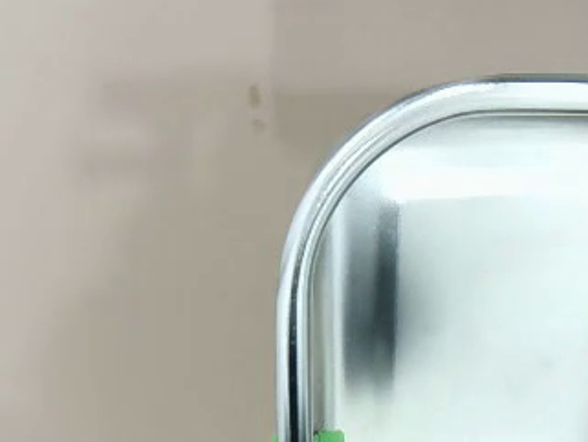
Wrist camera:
Q: What's the distance from my viewpoint to the spot at (167,331) in inches? Tell me briefly.
A: Estimated at 12.8 inches.
Q: What depth does the camera see the spot at (213,35) at in inches? Tell me briefly.
A: Close to 12.2 inches.
Q: How far does the camera sit from the spot at (191,294) in inches? Answer in a sentence.
A: It's about 12.7 inches away.
Q: Could you check if the spot at (2,265) is closer to the camera than 5 inches? Reply YES or NO.
A: NO.
Q: Is the spot at (253,433) less than 7 inches from the camera? Reply YES or NO.
A: NO.
Q: For this image, determine the depth of the spot at (237,384). Answer in inches. Answer in a sentence.
A: It's roughly 12.9 inches from the lens.
Q: What is the distance between the camera and the spot at (118,435) in inches? Tell me briefly.
A: Approximately 13.1 inches.
